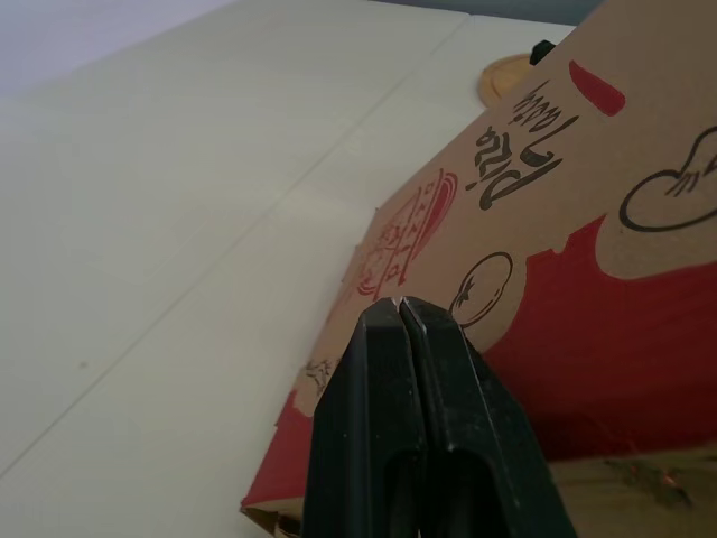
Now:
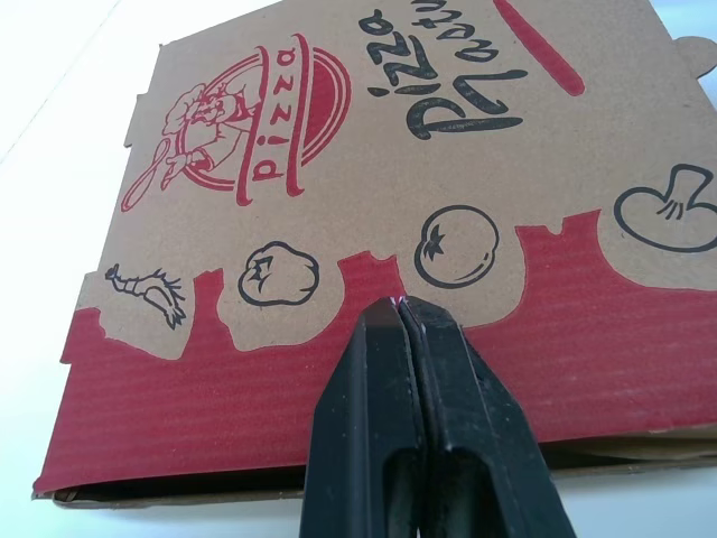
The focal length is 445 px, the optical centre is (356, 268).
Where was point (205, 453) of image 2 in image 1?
out of view
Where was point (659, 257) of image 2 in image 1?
moved
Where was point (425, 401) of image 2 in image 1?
on the gripper
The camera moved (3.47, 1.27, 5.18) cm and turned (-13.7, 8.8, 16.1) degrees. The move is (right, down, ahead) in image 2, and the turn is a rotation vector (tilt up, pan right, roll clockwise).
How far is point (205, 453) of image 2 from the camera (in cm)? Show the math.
In image 1: out of view, so can't triangulate
Depth ≈ 10.6 cm
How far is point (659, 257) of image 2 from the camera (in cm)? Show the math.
In image 1: it moved, so can't triangulate
Depth ≈ 9.4 cm
